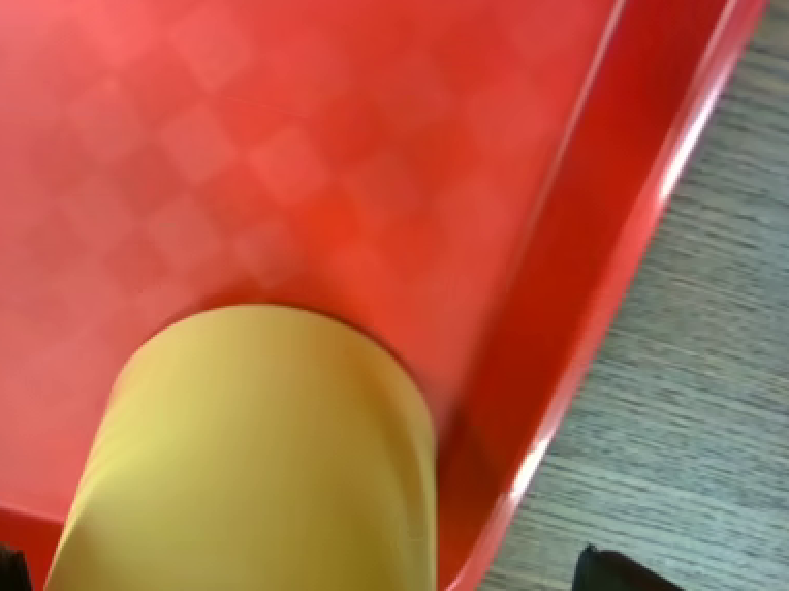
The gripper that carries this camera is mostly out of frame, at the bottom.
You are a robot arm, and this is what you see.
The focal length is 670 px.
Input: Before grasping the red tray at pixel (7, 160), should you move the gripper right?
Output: no
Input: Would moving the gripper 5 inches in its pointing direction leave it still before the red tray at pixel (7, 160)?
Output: no
